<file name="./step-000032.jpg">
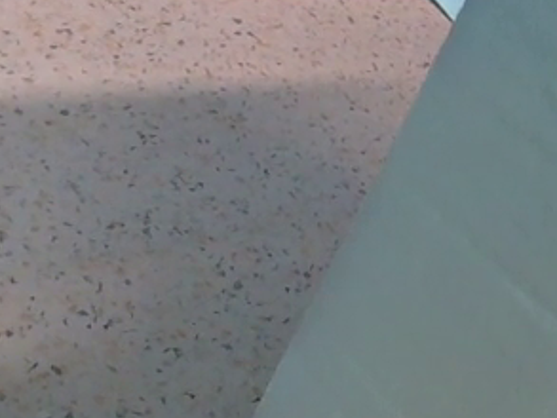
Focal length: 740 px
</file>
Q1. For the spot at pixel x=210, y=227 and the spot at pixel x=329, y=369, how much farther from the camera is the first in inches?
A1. 6.7 inches

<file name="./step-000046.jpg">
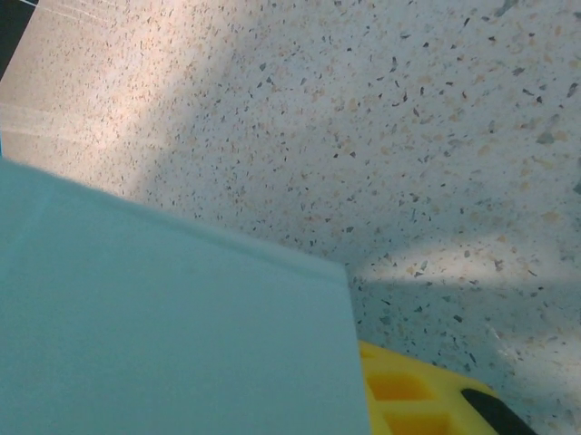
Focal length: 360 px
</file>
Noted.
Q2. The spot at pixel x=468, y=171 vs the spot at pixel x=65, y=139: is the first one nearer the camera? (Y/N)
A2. Y

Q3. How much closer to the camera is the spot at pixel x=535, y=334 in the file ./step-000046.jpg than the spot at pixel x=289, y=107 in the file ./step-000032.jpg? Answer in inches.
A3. 9.2 inches

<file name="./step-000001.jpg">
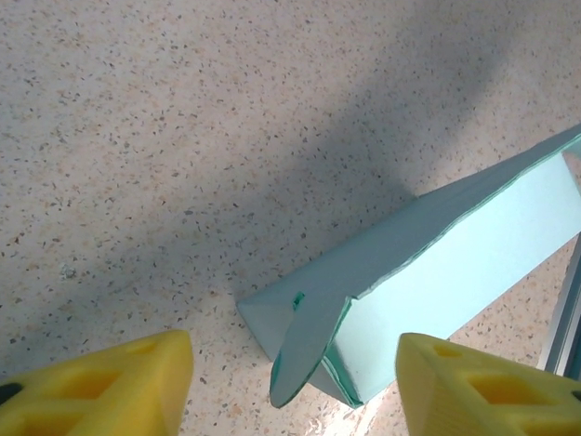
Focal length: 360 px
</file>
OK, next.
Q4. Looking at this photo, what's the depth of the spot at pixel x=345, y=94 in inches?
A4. 11.1 inches

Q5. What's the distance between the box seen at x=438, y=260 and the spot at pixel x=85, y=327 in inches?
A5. 7.0 inches

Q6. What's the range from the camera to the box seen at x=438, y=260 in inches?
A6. 5.4 inches

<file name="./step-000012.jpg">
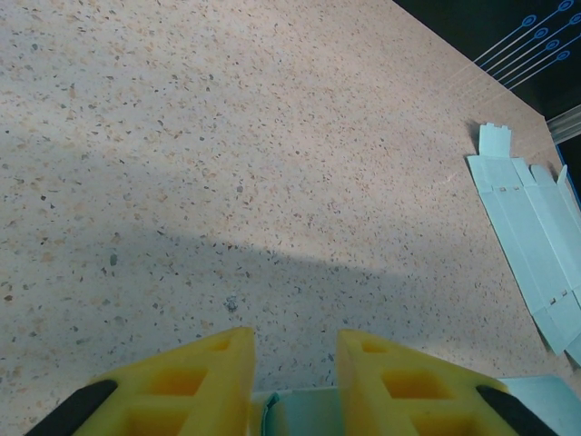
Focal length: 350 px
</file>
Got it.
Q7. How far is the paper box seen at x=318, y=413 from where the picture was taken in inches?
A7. 3.3 inches

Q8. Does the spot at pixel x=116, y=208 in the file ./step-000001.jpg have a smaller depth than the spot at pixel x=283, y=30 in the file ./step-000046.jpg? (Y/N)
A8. N

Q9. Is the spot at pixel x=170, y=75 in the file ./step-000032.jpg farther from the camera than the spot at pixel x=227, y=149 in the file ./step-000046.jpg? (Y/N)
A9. Y

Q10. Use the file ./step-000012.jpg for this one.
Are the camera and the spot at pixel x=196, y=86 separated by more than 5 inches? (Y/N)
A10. Y

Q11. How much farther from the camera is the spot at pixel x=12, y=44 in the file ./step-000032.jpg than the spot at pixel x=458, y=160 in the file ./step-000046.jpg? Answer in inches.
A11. 7.1 inches

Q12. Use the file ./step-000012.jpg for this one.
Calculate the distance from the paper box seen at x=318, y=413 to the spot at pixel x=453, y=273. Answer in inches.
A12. 11.0 inches

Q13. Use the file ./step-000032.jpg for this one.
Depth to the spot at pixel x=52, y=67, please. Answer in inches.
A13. 11.8 inches

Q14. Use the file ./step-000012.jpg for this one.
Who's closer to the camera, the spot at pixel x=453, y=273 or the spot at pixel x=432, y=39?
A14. the spot at pixel x=453, y=273

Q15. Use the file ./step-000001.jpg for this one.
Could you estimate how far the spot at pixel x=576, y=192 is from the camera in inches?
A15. 6.6 inches

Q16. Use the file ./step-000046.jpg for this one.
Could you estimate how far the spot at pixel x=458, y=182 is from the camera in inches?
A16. 4.8 inches

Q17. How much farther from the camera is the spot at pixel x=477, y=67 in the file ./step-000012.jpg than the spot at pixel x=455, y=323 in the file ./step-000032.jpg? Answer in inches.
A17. 18.9 inches

